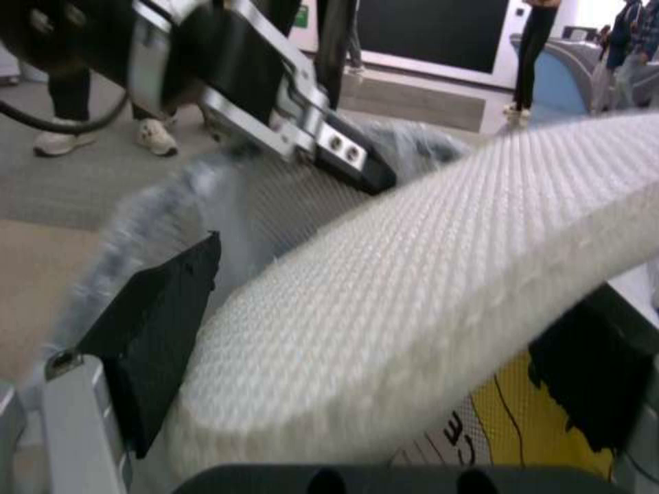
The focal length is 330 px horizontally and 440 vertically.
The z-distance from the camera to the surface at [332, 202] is 18.4 cm.
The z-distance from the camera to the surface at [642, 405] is 7.1 cm.
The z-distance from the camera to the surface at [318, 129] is 15.8 cm.
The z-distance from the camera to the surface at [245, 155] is 16.2 cm.
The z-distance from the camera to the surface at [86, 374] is 6.9 cm.
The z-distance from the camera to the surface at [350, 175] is 17.1 cm.
